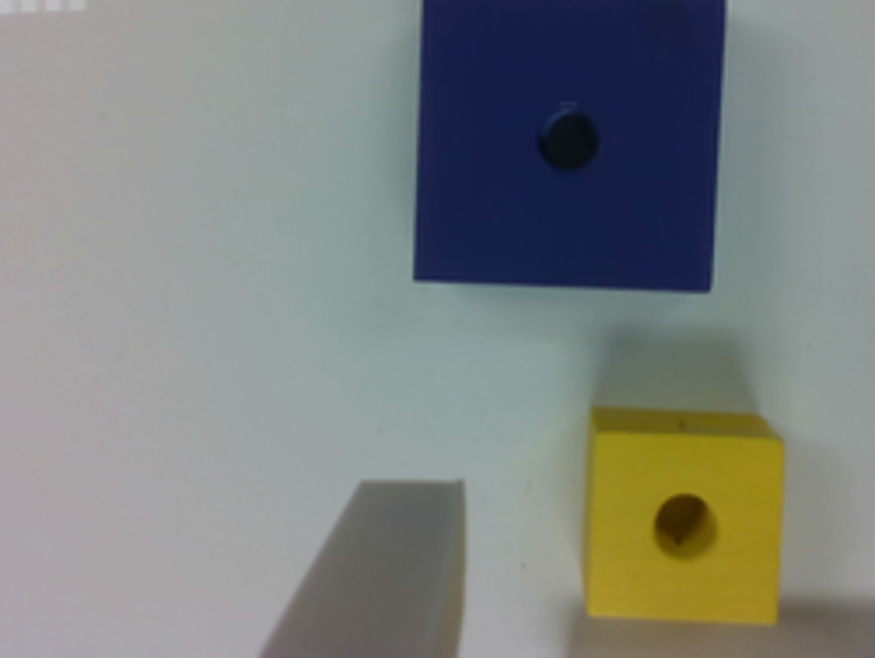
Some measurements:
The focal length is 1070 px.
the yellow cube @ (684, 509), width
5.0 centimeters
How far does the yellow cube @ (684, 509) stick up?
2.9 centimeters
